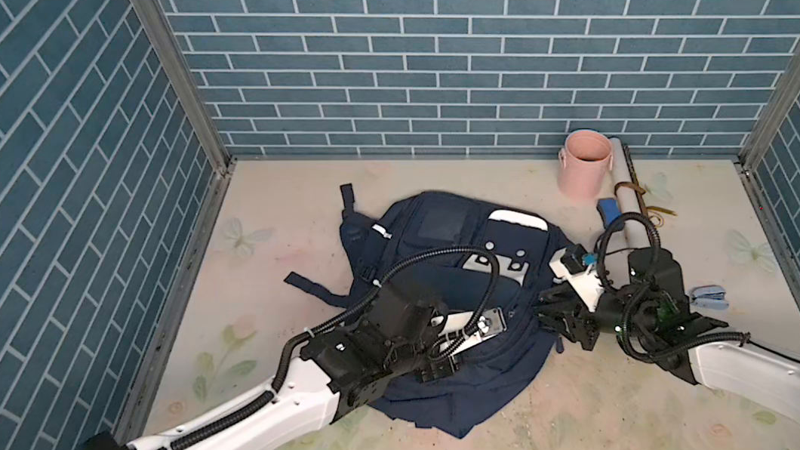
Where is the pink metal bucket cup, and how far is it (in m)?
(586, 159), 1.096 m
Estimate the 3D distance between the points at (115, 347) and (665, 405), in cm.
89.2
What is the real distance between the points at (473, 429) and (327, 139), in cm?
70.5
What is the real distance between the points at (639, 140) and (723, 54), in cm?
25.0
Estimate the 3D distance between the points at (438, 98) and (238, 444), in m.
0.810
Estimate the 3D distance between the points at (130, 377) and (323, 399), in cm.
60.6
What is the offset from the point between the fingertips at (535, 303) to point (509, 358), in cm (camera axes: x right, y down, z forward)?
-4.4, 7.5, -3.3
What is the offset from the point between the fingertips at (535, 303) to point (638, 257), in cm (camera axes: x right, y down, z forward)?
12.0, -8.3, -12.9
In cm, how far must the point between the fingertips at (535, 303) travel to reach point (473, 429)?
21.5
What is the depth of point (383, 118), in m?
1.190
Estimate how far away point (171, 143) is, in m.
1.076
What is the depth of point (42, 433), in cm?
74.0
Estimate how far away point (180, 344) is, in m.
0.953
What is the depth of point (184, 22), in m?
1.005
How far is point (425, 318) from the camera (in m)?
0.631
